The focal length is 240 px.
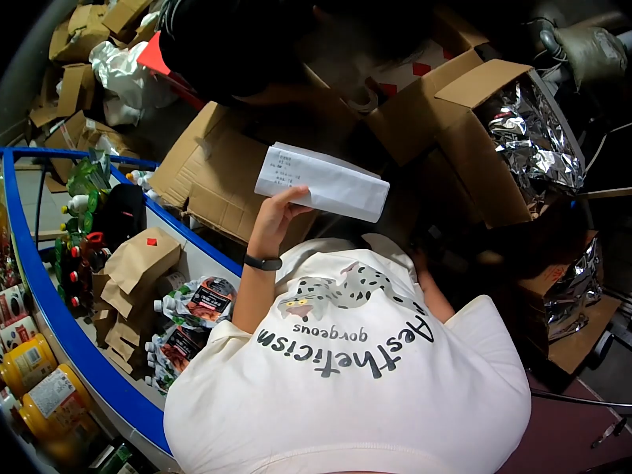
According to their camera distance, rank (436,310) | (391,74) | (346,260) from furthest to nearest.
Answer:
(391,74)
(436,310)
(346,260)

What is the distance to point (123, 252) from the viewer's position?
53.9 centimetres

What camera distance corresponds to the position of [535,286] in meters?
0.502

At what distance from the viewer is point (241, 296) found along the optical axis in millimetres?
396

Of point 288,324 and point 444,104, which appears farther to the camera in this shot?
point 444,104

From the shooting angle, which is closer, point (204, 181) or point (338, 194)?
point (338, 194)

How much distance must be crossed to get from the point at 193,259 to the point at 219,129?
493mm

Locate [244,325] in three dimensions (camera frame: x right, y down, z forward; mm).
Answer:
(-128, 153, 392)

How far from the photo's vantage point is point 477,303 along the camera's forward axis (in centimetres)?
32.3

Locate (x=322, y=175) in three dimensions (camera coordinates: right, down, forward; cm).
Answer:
(1.0, -10.0, 38.7)

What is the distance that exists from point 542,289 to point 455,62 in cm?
84.7

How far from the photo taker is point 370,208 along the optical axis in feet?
1.292

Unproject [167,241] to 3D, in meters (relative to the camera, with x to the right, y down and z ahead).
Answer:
(-0.466, 0.009, 0.655)

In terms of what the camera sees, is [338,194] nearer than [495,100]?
Yes

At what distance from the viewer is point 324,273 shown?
39.2cm

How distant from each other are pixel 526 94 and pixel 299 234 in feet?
2.655

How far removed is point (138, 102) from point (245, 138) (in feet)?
3.121

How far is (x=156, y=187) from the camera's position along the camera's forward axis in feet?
2.699

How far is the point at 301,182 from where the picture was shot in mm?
390

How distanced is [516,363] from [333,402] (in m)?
0.222

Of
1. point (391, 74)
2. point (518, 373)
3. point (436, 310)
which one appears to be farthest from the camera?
point (391, 74)

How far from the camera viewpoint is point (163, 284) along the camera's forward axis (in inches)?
25.65

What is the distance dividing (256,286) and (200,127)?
2.663 ft
